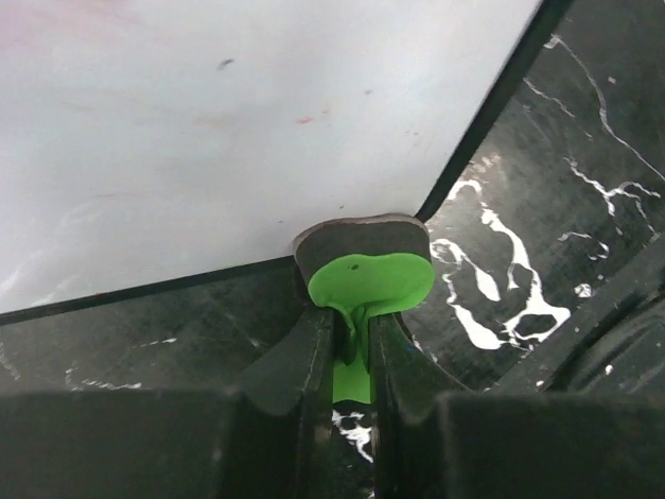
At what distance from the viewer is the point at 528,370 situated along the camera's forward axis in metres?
0.191

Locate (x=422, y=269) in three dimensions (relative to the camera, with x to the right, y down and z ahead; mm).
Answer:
(24, 5, 120)

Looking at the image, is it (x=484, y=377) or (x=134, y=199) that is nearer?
(x=134, y=199)

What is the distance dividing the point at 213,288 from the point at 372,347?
87 mm

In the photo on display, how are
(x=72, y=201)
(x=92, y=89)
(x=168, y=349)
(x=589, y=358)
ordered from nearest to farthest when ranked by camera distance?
(x=92, y=89)
(x=72, y=201)
(x=168, y=349)
(x=589, y=358)

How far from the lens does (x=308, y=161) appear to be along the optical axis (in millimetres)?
95

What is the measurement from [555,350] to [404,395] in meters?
0.148

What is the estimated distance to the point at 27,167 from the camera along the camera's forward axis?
0.076 m

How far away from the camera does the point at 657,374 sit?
0.196m

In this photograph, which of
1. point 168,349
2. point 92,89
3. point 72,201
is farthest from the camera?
point 168,349

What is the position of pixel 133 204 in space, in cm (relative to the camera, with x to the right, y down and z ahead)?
(-3.9, -0.9, 9.2)

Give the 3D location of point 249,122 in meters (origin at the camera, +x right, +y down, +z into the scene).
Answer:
(-0.014, -0.022, 0.080)

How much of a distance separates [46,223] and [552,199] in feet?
0.550

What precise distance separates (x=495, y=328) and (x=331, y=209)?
0.341 ft

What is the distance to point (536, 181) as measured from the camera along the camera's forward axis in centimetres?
17.6

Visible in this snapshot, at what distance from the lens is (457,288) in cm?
17.9

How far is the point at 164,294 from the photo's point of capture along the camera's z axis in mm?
169

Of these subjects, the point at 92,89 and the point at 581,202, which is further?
the point at 581,202

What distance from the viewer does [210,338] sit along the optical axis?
173 millimetres

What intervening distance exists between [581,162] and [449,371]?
0.324ft

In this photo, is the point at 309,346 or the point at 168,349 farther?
the point at 168,349

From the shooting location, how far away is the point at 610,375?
195 millimetres

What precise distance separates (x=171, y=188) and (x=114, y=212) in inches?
0.51
